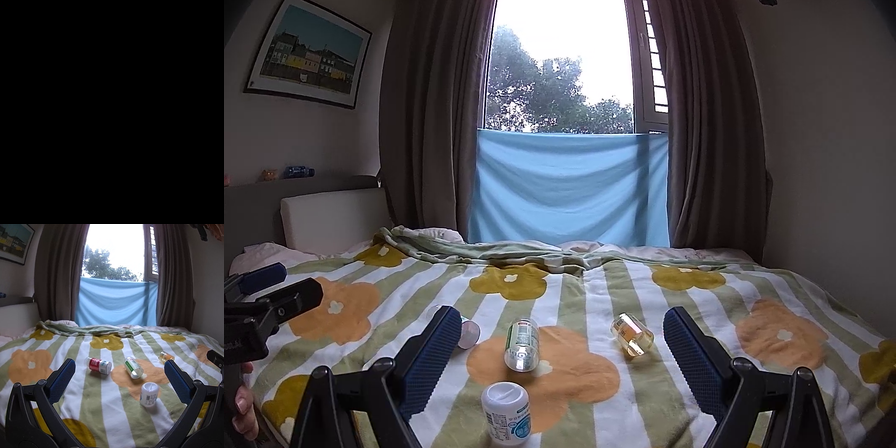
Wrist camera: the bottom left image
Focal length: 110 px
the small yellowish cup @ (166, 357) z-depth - 20 inches
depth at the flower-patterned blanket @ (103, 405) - 12 inches
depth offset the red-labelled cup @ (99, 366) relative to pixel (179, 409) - 8 inches
